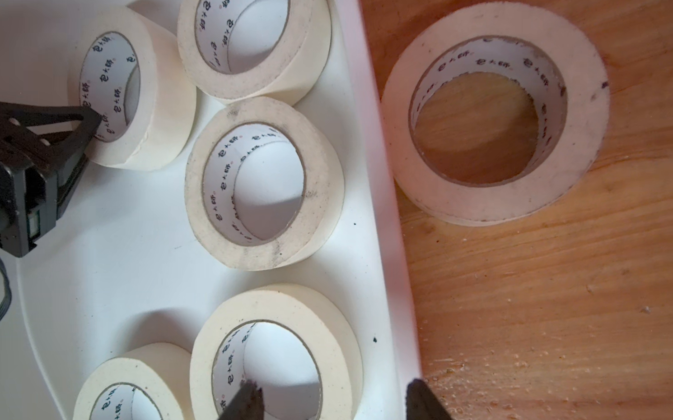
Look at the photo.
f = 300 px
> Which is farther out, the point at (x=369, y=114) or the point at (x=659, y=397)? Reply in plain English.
My answer is the point at (x=659, y=397).
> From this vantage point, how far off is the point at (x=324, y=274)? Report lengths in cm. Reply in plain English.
About 22.4cm.
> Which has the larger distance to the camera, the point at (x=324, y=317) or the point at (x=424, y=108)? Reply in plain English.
Looks like the point at (x=424, y=108).
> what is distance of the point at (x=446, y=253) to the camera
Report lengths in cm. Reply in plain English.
20.4cm from the camera.
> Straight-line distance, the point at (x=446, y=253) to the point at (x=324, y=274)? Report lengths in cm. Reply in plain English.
It comes to 8.7cm.
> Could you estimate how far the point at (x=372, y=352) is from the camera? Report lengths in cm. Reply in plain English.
About 20.8cm from the camera.
